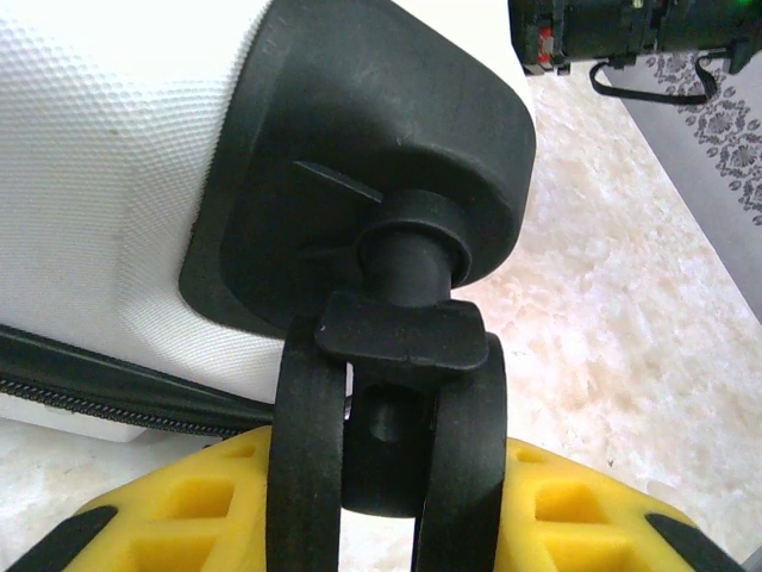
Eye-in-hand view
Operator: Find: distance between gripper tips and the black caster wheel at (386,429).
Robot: 16mm.
